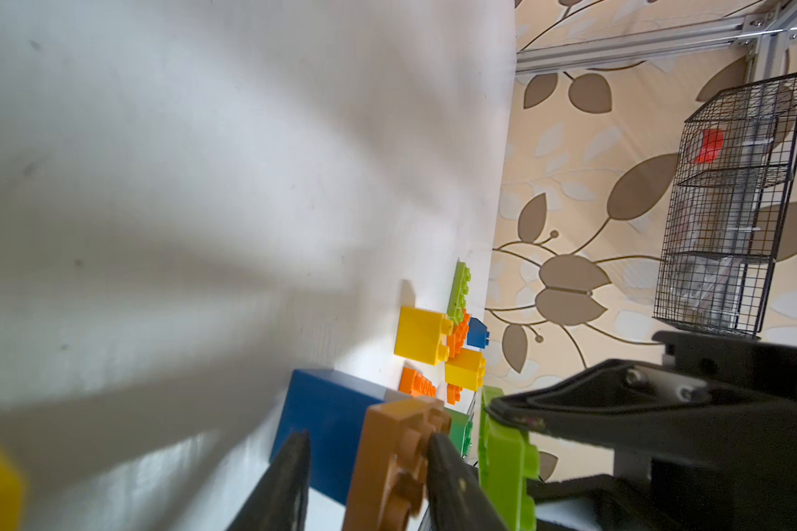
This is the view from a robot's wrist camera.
How far do the fingertips need to slide left or right to match up with the blue brick at (325, 429) in millimeters? Answer in JSON. Positive means left. -> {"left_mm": 15}
What forward distance along the tool axis separates the fingertips from the blue brick at (325, 429) in millimeters? Answer in JSON. -> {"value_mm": 8}
Euclidean distance, fingertips → the brown brick at (388, 471) in millimeters? Answer in JSON. -> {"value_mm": 22}
